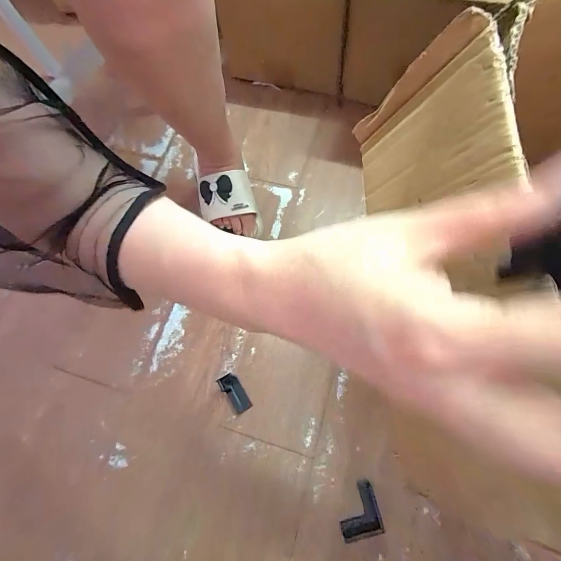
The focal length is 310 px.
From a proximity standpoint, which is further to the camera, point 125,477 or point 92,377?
point 92,377

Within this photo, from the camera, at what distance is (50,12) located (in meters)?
0.304

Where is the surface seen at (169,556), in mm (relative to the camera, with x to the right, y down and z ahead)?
(-152, 378, 426)

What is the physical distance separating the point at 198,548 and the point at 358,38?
90.9 cm

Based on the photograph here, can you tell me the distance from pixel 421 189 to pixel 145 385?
0.494 metres

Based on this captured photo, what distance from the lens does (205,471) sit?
0.467 meters

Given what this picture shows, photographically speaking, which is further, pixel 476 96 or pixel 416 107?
pixel 416 107

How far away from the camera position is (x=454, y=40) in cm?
21.9

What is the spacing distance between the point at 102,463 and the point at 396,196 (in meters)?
0.552

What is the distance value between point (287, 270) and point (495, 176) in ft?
0.504

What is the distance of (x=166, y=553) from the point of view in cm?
42.7

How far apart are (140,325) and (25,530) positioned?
32.7 centimetres

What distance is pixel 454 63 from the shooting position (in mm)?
222

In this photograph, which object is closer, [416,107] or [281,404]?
[416,107]

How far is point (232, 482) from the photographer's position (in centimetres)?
45.9

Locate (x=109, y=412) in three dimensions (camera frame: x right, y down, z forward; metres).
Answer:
(-0.275, 0.213, 0.500)

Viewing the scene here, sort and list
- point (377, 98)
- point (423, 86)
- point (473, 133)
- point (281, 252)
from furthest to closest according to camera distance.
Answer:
1. point (377, 98)
2. point (423, 86)
3. point (473, 133)
4. point (281, 252)

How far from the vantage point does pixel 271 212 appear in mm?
621

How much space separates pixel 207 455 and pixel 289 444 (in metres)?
0.126

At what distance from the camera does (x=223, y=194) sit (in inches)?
21.76

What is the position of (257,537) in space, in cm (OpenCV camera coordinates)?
(-3.2, 35.7, 43.1)

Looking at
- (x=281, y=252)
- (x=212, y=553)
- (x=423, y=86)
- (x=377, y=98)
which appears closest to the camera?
(x=281, y=252)

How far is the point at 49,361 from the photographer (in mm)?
530
